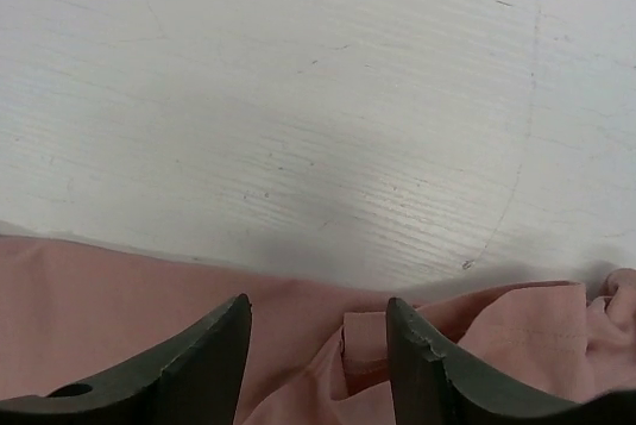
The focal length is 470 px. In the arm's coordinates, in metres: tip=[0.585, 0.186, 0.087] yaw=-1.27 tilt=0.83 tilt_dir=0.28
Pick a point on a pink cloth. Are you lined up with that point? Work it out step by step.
Pink cloth: at (52, 311)
Going straight down, the gripper lands at: (320, 284)
Gap right in the image ≈ -0.120 m
Gap up in the image ≈ -0.012 m
Image right, in the arm's axes = (cos(yaw), sin(yaw)) = (cos(-1.27), sin(-1.27)) = (0.296, -0.955)
Image up, in the arm's axes = (-sin(yaw), cos(yaw)) = (0.955, 0.296)
Move = gap right × image right + gap up × image up = -0.120 × (0.296, -0.955) + (-0.012) × (0.955, 0.296) = (-0.047, 0.111) m
Goal = tip + move = (0.585, 0.186) + (-0.047, 0.111) = (0.538, 0.297) m
Distance to move = √((-0.047)² + 0.111²) = 0.121 m
Lined up (within 0.02 m)? 0.121 ≥ 0.02, so no
